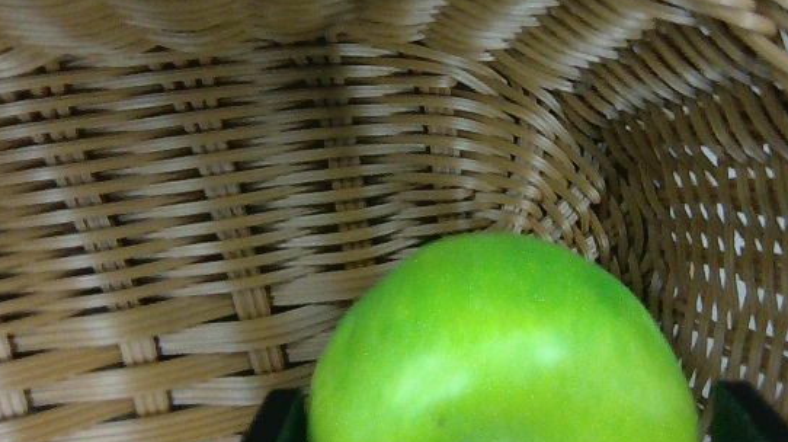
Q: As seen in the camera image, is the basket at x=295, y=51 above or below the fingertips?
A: above
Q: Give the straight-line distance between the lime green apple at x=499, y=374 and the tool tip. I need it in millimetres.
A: 35 millimetres
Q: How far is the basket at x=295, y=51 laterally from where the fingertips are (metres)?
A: 0.05 metres left
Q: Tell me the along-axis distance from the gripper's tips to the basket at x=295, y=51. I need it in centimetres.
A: 2 centimetres
